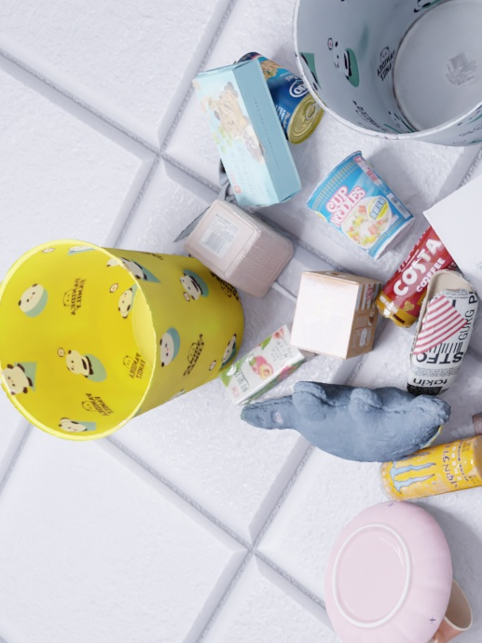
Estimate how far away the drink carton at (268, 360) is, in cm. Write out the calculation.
Edge pixels: (227, 394), (293, 345)
True size: about 10.8 cm
Size in pixels = sqrt((293 - 227)^2 + (394 - 345)^2) = 82 px
Focal length: about 860 px
Distance = focal length * true size / size in pixels = 860 * 10.8 / 82 = 113.3 cm
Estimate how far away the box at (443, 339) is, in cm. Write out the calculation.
Edge pixels: (457, 271), (420, 394)
True size: about 15.2 cm
Size in pixels = sqrt((457 - 420)^2 + (394 - 271)^2) = 128 px
Distance = focal length * true size / size in pixels = 860 * 15.2 / 128 = 102.1 cm
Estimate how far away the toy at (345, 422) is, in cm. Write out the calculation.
Edge pixels: (240, 416), (440, 429)
True size: about 24.3 cm
Size in pixels = sqrt((440 - 240)^2 + (429 - 416)^2) = 200 px
Distance = focal length * true size / size in pixels = 860 * 24.3 / 200 = 104.5 cm
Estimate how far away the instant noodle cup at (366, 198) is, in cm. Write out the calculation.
Edge pixels: (327, 174), (396, 237)
True size: about 11.4 cm
Size in pixels = sqrt((396 - 327)^2 + (237 - 174)^2) = 93 px
Distance = focal length * true size / size in pixels = 860 * 11.4 / 93 = 105.4 cm
